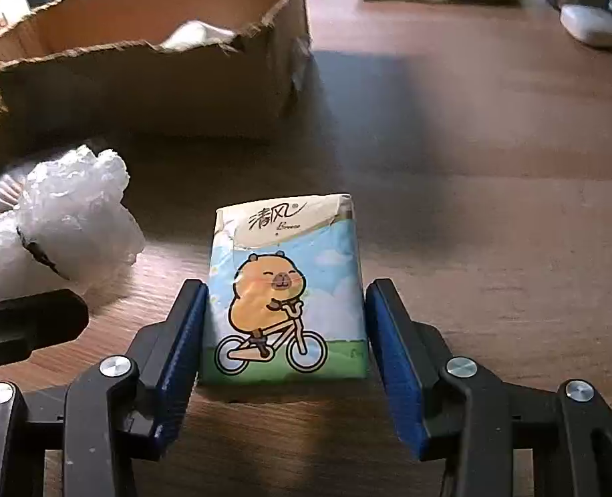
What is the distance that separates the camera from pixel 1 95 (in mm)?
188

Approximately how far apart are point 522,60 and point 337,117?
156 mm

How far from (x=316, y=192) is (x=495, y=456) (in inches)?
6.20

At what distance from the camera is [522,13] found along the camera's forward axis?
0.973ft

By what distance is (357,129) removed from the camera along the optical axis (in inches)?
8.81

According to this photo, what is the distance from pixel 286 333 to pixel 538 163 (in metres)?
0.171

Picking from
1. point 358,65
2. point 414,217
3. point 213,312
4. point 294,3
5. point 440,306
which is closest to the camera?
point 213,312

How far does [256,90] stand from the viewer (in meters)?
0.191

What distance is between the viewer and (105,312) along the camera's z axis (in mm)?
171

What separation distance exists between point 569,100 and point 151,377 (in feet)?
0.918

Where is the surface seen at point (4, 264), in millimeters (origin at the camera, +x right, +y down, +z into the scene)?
(-88, 9, 98)

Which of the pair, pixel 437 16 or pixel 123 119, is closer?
pixel 123 119

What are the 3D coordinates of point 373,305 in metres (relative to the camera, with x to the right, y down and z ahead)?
(0.019, 0.016, 0.113)

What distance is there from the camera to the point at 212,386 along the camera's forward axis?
103 mm

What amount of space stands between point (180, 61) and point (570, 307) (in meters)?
0.212

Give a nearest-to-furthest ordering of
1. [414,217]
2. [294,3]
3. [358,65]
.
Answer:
[414,217], [294,3], [358,65]

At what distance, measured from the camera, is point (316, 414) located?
0.463ft

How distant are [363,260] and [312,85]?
0.137 m

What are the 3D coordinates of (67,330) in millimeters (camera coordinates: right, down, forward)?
(-75, 29, 114)

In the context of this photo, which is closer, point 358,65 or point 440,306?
point 440,306

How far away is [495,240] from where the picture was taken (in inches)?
6.80

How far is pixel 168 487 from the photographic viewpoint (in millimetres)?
127

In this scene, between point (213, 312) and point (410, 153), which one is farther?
point (410, 153)
